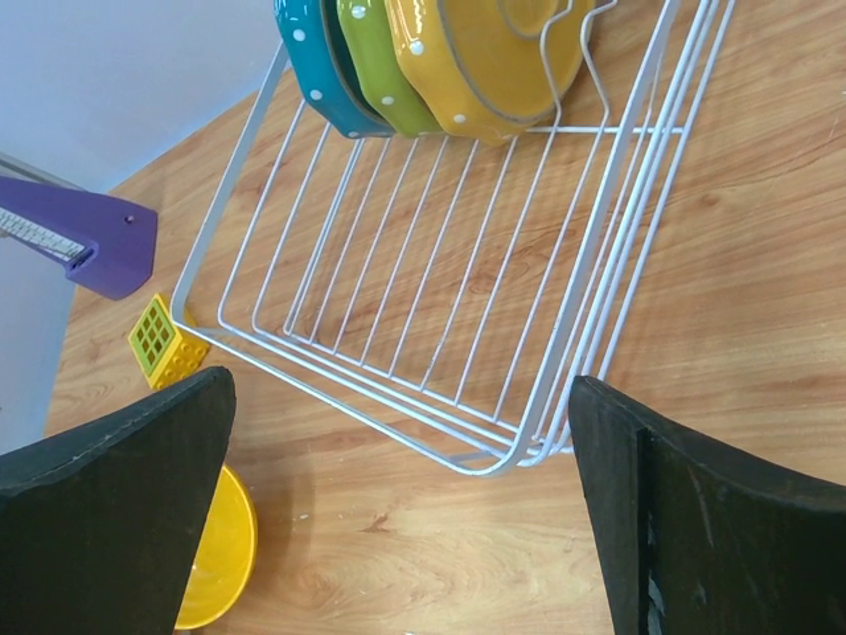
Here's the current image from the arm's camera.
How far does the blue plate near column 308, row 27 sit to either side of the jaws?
Left by 2.4 inches
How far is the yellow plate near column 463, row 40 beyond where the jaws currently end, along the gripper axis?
About 8.2 inches
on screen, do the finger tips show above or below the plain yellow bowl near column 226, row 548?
Above
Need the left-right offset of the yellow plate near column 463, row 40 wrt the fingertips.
Right by 1.0 inches
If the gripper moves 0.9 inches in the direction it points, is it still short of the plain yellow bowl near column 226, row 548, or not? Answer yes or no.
Yes
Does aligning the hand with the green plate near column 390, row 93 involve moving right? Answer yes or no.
No
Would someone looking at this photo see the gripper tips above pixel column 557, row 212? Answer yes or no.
No
